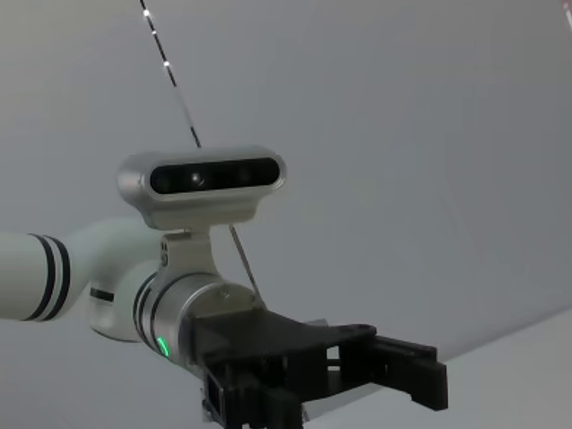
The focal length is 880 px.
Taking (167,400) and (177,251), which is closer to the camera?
(177,251)

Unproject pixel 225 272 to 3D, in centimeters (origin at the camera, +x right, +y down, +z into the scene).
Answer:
(-5.9, 5.6, 85.3)

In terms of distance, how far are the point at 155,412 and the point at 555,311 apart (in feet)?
1.385

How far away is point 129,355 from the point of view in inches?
32.92

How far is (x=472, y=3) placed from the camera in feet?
2.940

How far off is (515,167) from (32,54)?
48.5 cm

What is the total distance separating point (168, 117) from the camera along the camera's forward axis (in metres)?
0.836

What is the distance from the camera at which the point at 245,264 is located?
858 mm

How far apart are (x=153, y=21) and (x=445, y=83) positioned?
29.3cm

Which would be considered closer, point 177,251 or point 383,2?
point 177,251

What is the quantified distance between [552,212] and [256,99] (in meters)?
0.326

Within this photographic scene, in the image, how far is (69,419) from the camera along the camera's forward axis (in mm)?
825

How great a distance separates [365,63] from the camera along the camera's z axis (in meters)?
0.875

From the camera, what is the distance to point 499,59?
90.5 cm

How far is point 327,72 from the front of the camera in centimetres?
86.7

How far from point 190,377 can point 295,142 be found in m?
0.251

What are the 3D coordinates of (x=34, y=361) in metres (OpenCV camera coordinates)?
(-0.236, 0.138, 0.817)

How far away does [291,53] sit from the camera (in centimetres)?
85.8

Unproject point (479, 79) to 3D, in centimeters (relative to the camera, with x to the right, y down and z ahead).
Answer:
(19.2, -13.4, 90.1)

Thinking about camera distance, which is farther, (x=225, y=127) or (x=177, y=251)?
(x=225, y=127)

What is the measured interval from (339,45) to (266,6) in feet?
0.263
